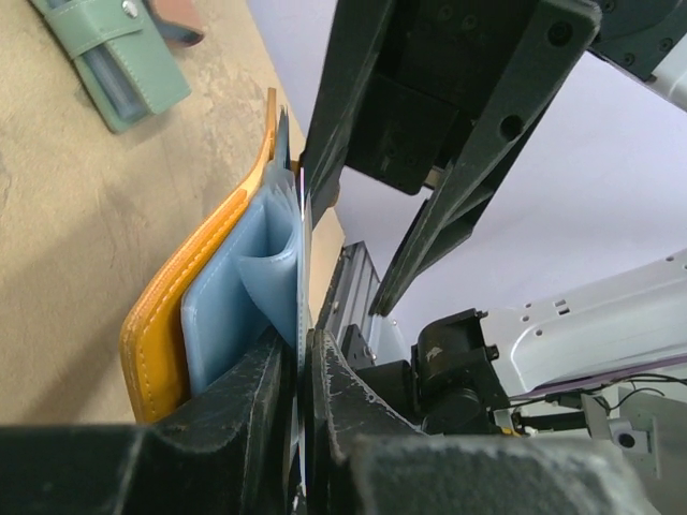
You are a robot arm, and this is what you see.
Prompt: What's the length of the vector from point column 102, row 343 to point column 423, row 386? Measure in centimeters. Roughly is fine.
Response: ~29 centimeters

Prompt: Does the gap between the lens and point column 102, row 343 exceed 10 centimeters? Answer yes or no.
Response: yes

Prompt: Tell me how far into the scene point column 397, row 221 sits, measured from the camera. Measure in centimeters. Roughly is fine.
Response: ~69 centimeters

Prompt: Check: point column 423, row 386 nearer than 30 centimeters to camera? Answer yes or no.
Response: no

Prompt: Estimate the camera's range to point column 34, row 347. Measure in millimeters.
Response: ~175 millimeters

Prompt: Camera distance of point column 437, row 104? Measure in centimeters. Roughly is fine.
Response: ~19 centimeters

